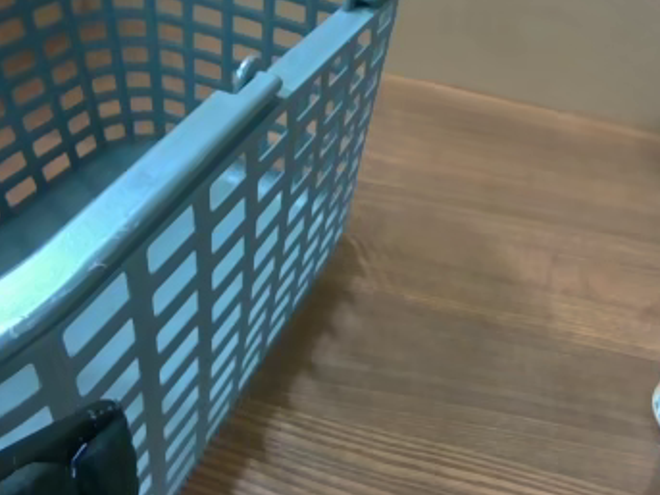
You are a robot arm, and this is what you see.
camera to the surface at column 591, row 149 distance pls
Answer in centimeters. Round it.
About 71 cm
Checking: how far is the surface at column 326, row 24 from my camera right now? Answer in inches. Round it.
About 10 in
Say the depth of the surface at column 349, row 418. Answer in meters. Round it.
About 0.44 m
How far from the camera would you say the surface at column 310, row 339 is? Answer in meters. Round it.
About 0.49 m
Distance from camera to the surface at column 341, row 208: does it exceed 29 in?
No
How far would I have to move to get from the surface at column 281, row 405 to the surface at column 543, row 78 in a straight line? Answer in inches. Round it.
About 21 in
